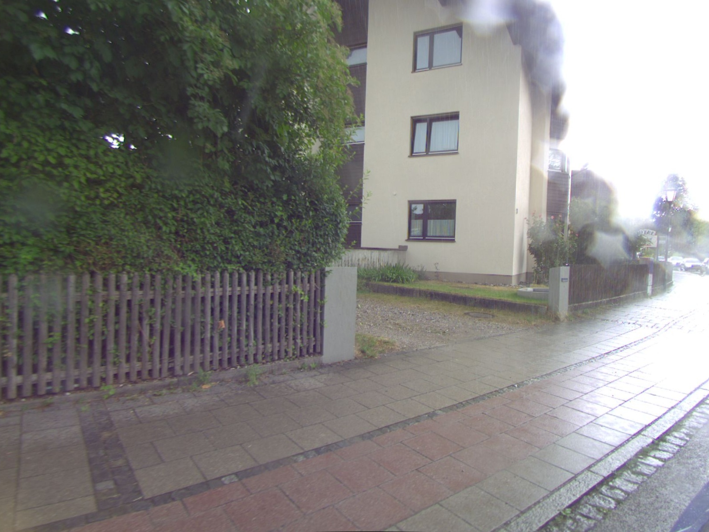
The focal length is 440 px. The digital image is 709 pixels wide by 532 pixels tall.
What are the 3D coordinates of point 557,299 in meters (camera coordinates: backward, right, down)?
(-9.50, 4.46, 0.72)

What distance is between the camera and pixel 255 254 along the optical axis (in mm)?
4924

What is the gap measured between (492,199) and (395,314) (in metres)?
7.05

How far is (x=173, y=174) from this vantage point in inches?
173

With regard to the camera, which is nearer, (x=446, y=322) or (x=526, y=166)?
(x=446, y=322)

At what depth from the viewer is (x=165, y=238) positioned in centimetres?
438

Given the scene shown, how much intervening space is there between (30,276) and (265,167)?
2432 millimetres

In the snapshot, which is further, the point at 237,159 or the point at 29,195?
the point at 237,159

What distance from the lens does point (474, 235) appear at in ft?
48.2

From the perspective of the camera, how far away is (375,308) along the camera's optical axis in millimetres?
9855

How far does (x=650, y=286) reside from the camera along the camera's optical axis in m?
15.2

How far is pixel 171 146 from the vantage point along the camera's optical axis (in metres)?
4.47

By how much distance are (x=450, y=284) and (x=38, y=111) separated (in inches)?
423

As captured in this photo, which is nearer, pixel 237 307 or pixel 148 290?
pixel 148 290

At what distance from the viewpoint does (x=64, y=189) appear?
3769 millimetres

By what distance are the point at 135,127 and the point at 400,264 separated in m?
11.1

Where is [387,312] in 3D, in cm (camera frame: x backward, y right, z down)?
(-936, 70, 96)

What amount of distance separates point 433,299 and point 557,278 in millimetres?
2910

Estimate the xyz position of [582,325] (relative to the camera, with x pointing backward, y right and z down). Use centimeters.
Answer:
(-872, 460, 115)

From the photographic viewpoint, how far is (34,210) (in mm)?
3736

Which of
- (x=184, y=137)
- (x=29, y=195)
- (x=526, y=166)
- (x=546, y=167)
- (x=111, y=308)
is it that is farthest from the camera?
(x=546, y=167)

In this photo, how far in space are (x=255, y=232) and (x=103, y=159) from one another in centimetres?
158

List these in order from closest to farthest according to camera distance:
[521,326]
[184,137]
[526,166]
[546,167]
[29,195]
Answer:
[29,195] < [184,137] < [521,326] < [526,166] < [546,167]
